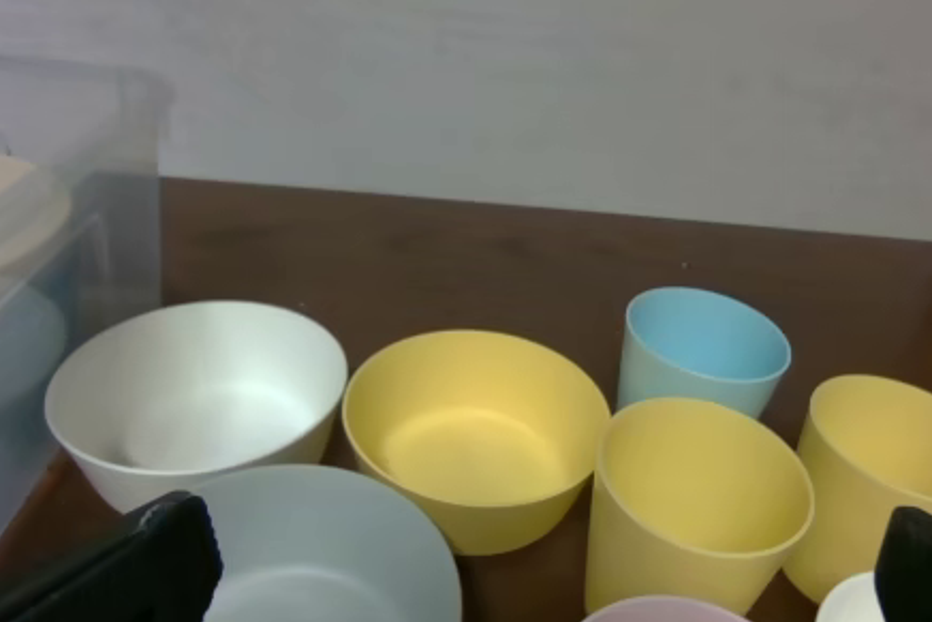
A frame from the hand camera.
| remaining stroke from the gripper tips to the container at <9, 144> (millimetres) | 286 |
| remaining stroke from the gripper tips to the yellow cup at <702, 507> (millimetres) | 153 |
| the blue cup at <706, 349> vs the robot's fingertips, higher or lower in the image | higher |
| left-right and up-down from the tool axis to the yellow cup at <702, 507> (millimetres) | right 67 / down 123 |
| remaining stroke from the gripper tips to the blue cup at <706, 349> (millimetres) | 242 |
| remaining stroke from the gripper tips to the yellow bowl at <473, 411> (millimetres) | 239 |
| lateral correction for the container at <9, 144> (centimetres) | left 27.6 |
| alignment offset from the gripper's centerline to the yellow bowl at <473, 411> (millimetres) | left 35 / down 133 |
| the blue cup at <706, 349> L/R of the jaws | right |
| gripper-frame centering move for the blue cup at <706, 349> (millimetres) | right 85 / down 97 |
